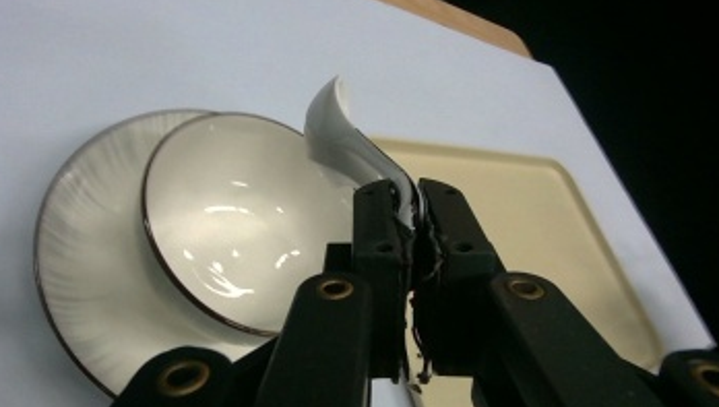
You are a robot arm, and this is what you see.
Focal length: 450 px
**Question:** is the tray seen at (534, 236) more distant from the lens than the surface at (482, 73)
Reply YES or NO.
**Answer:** NO

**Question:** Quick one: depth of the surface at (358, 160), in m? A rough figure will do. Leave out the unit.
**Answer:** 0.14

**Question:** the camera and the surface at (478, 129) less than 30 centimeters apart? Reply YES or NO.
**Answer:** NO

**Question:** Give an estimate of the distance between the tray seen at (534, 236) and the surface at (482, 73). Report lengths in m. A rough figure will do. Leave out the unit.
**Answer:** 0.25

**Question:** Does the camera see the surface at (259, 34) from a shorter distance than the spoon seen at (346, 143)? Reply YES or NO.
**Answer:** NO

